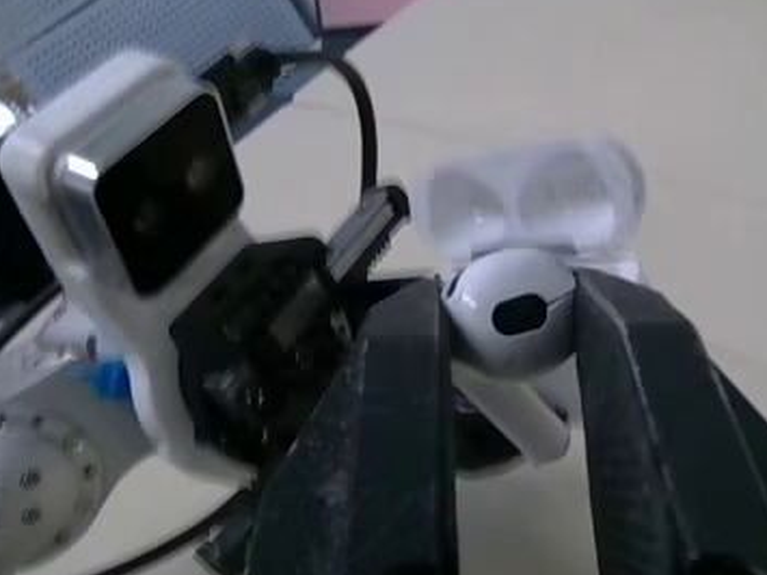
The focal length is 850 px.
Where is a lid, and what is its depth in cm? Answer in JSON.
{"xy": [571, 197], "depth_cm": 11.6}
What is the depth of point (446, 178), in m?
0.117
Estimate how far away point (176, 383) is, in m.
0.216
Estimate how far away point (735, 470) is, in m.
0.065
